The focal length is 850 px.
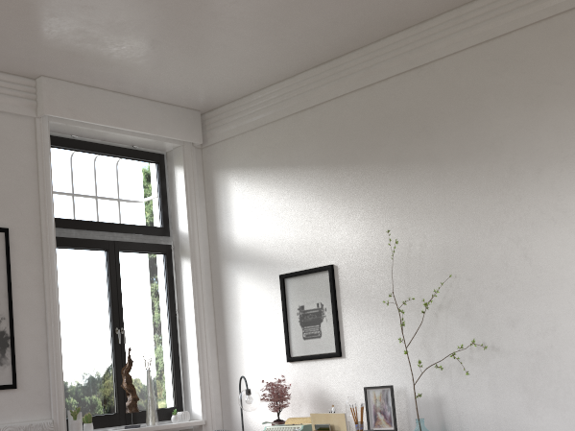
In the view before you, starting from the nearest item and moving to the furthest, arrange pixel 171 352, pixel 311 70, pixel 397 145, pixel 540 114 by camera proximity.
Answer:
pixel 540 114
pixel 397 145
pixel 311 70
pixel 171 352

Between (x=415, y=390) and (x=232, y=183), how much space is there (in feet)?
9.37

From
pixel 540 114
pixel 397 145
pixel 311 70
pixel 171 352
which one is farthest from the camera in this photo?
pixel 171 352

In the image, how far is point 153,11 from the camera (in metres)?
6.38

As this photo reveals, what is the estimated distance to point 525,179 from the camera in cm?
633

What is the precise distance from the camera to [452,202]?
674 cm

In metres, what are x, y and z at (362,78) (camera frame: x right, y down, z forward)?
(0.64, -1.17, 7.43)

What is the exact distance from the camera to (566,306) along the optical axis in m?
6.03

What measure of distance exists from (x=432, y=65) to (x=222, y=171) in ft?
8.30

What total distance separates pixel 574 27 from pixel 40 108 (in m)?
4.32

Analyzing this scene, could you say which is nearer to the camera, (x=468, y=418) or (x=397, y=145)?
(x=468, y=418)

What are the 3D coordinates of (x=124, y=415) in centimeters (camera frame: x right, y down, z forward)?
(-152, 186, 776)

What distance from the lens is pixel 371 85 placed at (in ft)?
24.2

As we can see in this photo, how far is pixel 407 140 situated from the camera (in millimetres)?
7079

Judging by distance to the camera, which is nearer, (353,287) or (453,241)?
(453,241)

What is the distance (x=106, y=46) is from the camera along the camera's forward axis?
6.92 m

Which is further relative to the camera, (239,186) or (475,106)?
(239,186)

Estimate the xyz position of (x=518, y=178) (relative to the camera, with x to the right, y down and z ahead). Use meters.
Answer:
(1.70, -0.27, 6.37)

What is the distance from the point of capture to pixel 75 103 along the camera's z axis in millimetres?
7583

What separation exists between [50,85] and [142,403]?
3.04 metres

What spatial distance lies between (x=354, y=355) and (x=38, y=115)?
11.2 ft

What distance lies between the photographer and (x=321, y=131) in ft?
25.4

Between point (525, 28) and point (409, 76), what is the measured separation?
1.03 metres
